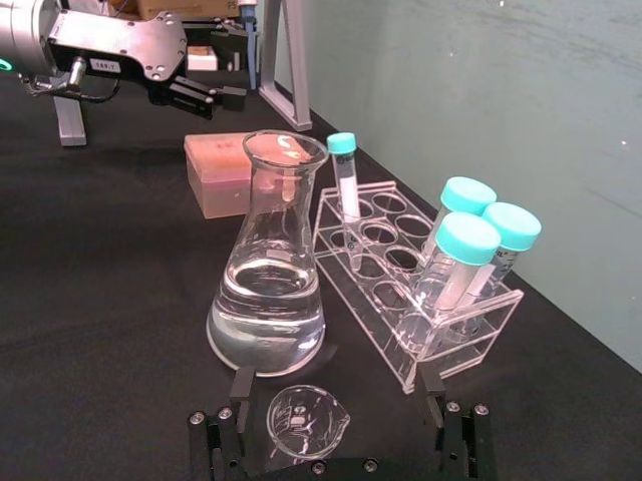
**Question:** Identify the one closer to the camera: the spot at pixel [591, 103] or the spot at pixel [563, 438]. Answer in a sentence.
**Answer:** Between the spot at pixel [591, 103] and the spot at pixel [563, 438], the lens is nearest to the spot at pixel [563, 438].

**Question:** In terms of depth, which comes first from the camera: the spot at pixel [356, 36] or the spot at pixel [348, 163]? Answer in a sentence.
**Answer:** Between the spot at pixel [348, 163] and the spot at pixel [356, 36], the nearer to the camera turns out to be the spot at pixel [348, 163].

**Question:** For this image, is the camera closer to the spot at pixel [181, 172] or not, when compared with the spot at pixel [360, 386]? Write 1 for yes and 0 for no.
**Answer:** 0

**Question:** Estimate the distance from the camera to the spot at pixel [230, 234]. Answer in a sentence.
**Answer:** The distance from the camera to the spot at pixel [230, 234] comes out to 380 millimeters.

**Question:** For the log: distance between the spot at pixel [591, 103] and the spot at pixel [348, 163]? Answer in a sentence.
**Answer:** Taking depth into account, the spot at pixel [591, 103] and the spot at pixel [348, 163] are 551 millimeters apart.

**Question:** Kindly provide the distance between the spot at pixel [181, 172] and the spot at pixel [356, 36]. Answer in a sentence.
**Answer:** The segment joining the spot at pixel [181, 172] and the spot at pixel [356, 36] has a length of 852 millimeters.

